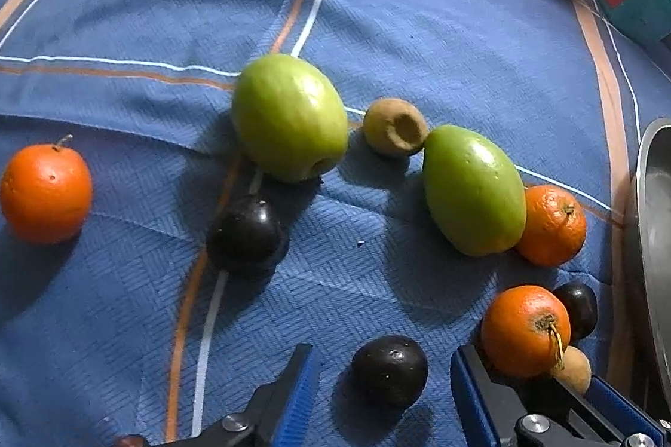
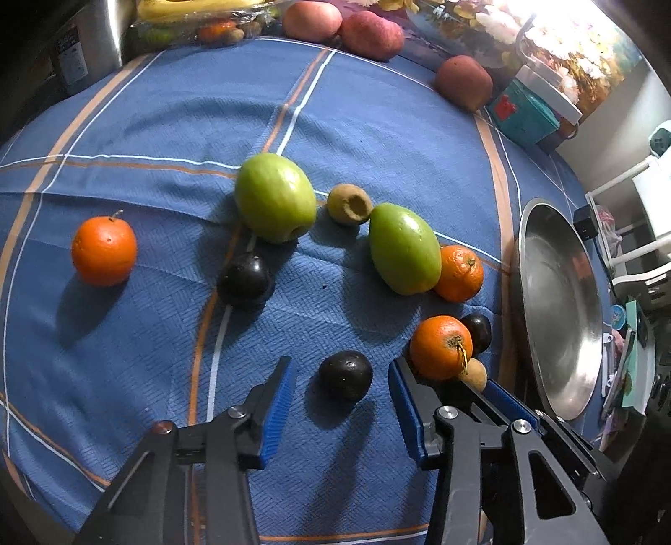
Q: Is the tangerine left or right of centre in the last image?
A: right
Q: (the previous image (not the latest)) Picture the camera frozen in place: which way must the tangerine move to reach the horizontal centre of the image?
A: left
